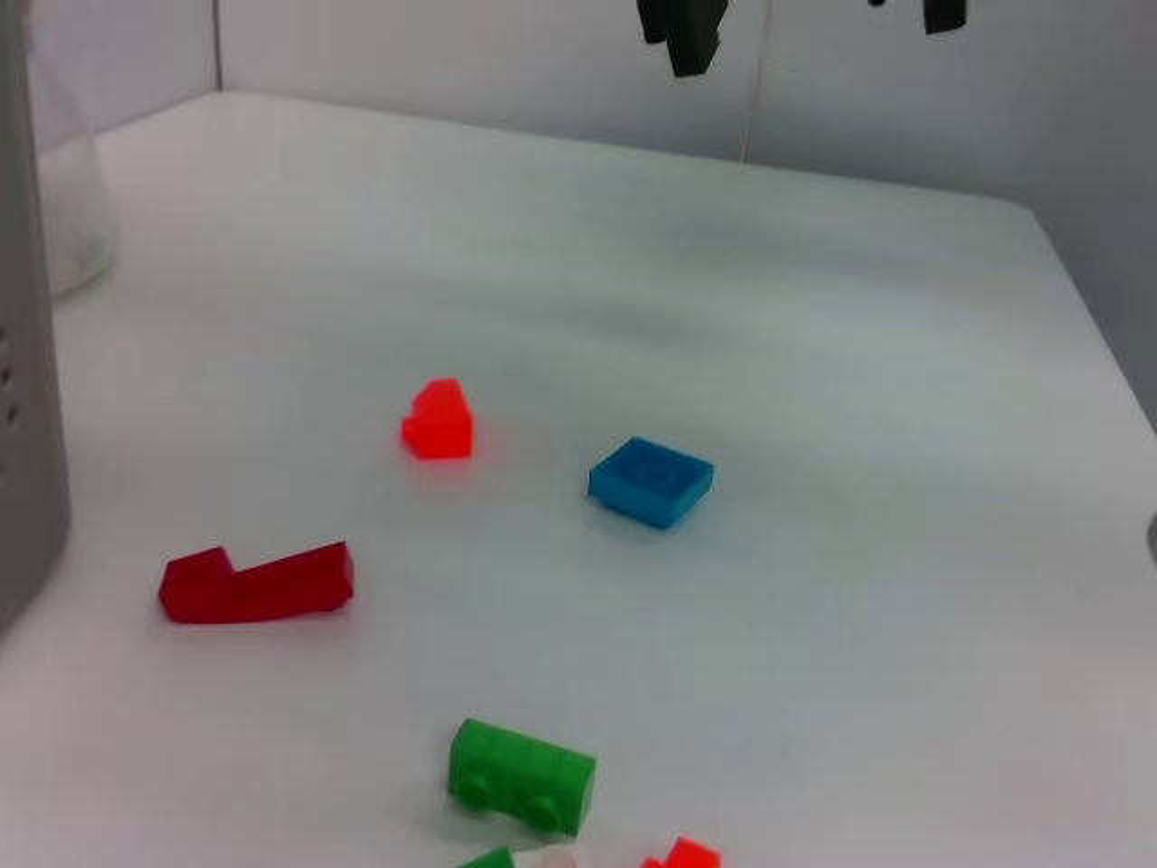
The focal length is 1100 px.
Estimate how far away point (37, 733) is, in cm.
25.8
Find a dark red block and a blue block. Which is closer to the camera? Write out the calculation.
Dark red block: at (203, 588), depth: about 29.3 cm
Blue block: at (653, 483), depth: about 35.5 cm
Depths: 29.3 < 35.5
Closer to the camera: dark red block
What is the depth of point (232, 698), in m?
0.273
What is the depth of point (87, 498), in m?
0.344
